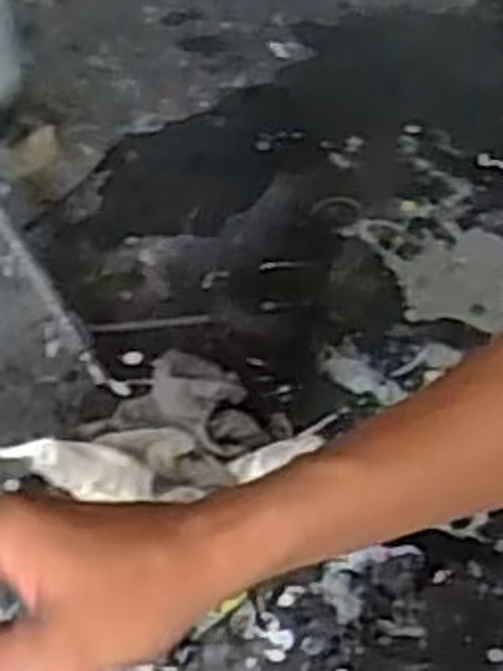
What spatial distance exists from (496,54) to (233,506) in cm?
51.7

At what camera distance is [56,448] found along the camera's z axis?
24.30 inches

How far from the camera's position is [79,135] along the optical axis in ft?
2.564

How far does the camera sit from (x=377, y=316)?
0.700m

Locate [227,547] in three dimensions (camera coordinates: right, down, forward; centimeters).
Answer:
(-0.9, 7.8, 42.6)

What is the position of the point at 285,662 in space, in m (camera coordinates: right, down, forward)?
(0.016, 0.160, 0.573)

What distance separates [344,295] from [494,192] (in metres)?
0.135

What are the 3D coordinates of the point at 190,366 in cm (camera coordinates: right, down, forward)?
(-3.3, 1.6, 61.7)

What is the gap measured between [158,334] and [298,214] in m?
0.129

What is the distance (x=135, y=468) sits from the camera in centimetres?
59.9

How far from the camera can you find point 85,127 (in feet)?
2.578

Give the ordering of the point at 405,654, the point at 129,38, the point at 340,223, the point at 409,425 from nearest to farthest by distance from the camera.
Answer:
the point at 409,425, the point at 405,654, the point at 340,223, the point at 129,38

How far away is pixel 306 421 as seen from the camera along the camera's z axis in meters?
0.657

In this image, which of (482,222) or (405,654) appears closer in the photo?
(405,654)

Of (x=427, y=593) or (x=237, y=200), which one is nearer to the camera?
(x=427, y=593)

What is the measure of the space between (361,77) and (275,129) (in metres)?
0.080

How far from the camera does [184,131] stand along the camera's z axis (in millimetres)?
790

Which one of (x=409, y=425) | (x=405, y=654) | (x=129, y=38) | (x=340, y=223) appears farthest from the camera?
(x=129, y=38)

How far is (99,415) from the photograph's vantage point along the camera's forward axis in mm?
644

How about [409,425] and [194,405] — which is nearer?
[409,425]

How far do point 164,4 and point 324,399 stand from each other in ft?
1.196

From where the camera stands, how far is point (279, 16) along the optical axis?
852mm

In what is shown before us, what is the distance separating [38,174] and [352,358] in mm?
240
